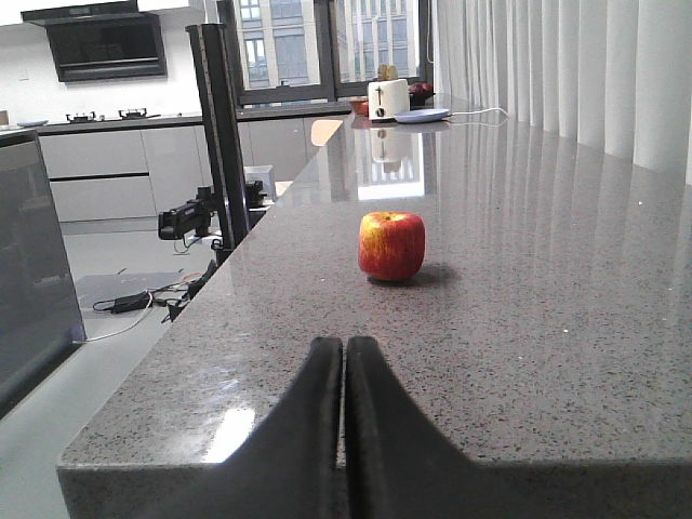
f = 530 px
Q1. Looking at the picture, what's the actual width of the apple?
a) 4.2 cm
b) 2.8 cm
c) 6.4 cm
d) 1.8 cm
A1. c) 6.4 cm

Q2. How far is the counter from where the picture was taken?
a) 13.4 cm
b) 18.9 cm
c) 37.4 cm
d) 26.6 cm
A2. c) 37.4 cm

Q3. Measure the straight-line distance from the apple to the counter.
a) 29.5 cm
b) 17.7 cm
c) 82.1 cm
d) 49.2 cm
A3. b) 17.7 cm

